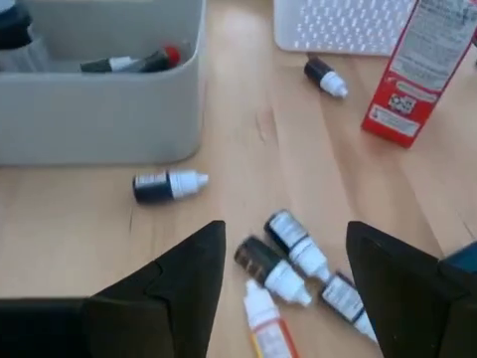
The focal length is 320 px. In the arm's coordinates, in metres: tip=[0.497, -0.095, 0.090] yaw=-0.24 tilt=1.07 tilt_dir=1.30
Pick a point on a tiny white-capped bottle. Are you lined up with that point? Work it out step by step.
Tiny white-capped bottle: pixel (272, 341)
Where the gripper would land if it went straight down: (273, 311)
Error right in the image ≈ -0.001 m
Error up in the image ≈ -0.015 m
Image right, in the arm's axes = (cos(yaw), sin(yaw)) = (cos(-0.24), sin(-0.24)) = (0.971, -0.238)
Image up, in the arm's axes = (-sin(yaw), cos(yaw)) = (0.238, 0.971)
Move = error right * image right + error up * image up = -0.001 * (0.971, -0.238) + (-0.015) * (0.238, 0.971) = (-0.005, -0.014) m
Target = tip + move = (0.497, -0.095) + (-0.005, -0.014) = (0.492, -0.109) m
Length of the move = sqrt((-0.005)^2 + (-0.014)^2) = 0.015 m
Lined up (within 0.02 m)? 0.015 < 0.02, so yes
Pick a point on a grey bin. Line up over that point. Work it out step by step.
Grey bin: pixel (21, 118)
Where the gripper would land if it went straight down: (273, 311)
Error right in the image ≈ -0.147 m
Error up in the image ≈ 0.093 m
Image right, in the arm's axes = (cos(yaw), sin(yaw)) = (cos(-0.24), sin(-0.24)) = (0.971, -0.238)
Image up, in the arm's axes = (-sin(yaw), cos(yaw)) = (0.238, 0.971)
Move = error right * image right + error up * image up = -0.147 * (0.971, -0.238) + 0.093 * (0.238, 0.971) = (-0.121, 0.125) m
Target = tip + move = (0.497, -0.095) + (-0.121, 0.125) = (0.376, 0.030) m
Length of the move = sqrt((-0.121)^2 + 0.125^2) = 0.174 m
Lined up already (within 0.02 m)? 0.174 >= 0.02, so no
